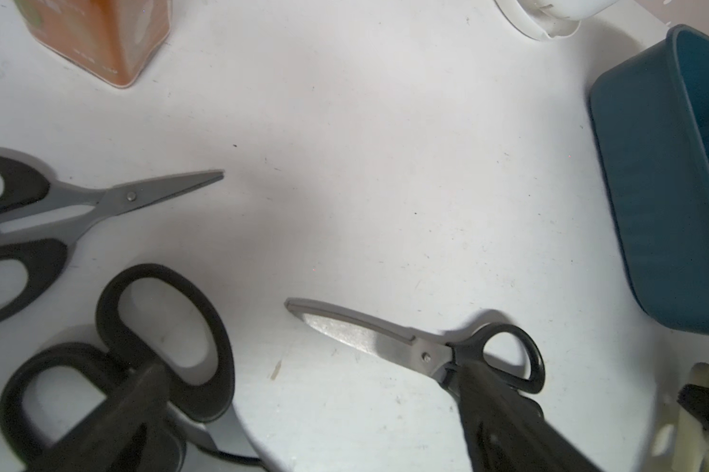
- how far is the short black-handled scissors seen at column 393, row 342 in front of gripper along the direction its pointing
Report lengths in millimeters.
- Approx. 55 mm.
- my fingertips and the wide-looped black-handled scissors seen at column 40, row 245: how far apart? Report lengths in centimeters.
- Approx. 11.1 cm.
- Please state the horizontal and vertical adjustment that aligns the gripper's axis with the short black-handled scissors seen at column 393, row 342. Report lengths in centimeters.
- 4.2 cm to the right; 5.3 cm down.
